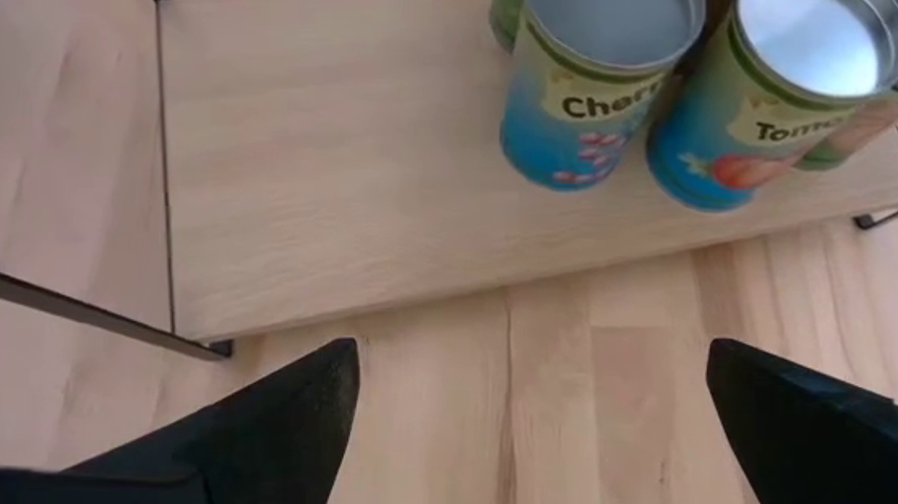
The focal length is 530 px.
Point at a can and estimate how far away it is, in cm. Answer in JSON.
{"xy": [808, 52], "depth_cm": 19.9}
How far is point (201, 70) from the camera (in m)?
0.286
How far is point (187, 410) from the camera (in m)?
0.268
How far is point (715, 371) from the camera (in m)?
0.105
